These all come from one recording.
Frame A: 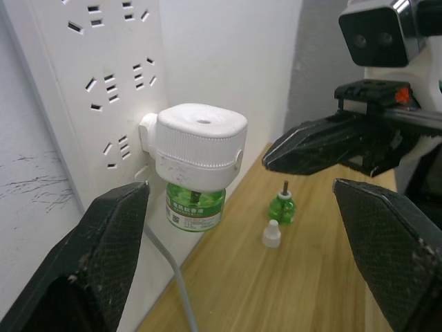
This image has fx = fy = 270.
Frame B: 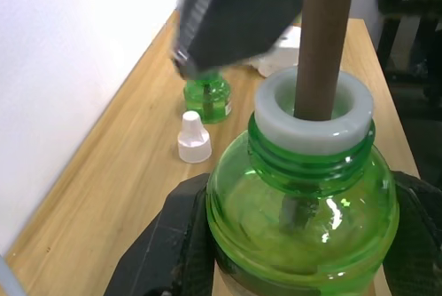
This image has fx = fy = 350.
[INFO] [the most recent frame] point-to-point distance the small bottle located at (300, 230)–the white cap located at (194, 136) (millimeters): 232
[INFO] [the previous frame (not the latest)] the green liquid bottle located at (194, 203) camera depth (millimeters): 186
